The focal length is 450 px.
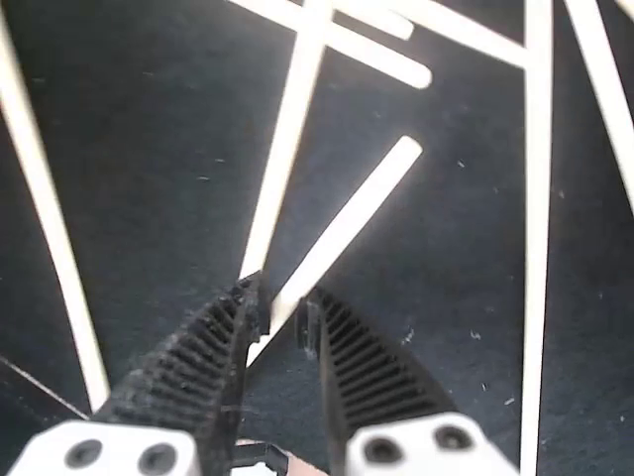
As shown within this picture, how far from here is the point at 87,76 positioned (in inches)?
5.00

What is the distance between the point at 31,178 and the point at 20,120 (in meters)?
0.018

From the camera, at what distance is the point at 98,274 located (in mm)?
154

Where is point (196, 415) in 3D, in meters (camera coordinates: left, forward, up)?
(0.022, 0.085, -0.034)

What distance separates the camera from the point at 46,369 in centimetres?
17.3

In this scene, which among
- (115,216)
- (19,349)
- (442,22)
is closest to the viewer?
(442,22)

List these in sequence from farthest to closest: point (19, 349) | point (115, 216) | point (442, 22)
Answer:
point (19, 349) → point (115, 216) → point (442, 22)

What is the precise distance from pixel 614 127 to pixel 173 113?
127mm

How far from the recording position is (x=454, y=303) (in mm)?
155

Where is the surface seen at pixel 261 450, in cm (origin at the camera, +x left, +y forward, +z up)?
(2.1, 18.6, -9.0)

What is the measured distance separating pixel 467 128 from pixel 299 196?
5.3cm

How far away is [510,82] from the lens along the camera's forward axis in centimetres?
12.5

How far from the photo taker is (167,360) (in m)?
0.097

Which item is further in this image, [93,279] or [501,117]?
[93,279]

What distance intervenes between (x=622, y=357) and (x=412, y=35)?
0.450 feet

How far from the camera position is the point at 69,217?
146 millimetres

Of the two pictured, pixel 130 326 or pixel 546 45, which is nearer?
pixel 546 45

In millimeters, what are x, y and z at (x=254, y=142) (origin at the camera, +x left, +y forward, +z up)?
(17, 134, 26)

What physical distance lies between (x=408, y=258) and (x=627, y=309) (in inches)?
3.11

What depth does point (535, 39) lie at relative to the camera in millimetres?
120

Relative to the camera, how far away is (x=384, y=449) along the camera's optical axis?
0.254ft

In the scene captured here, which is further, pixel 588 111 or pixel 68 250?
pixel 68 250
